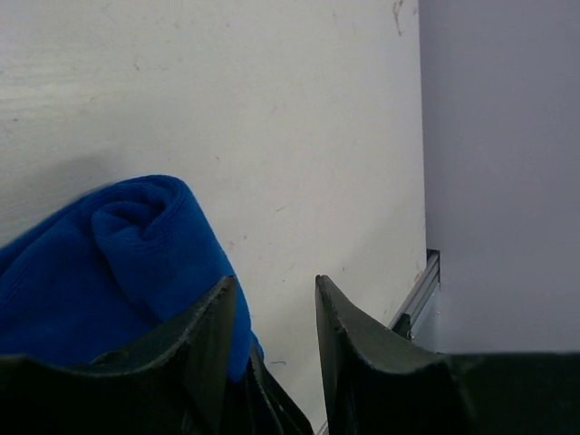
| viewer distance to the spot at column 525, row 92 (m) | 0.541 |
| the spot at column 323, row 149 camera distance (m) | 0.359 |
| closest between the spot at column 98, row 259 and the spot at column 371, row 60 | spot at column 98, row 259 |
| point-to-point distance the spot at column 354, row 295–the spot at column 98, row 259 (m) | 0.334 |
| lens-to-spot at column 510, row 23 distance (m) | 0.518 |
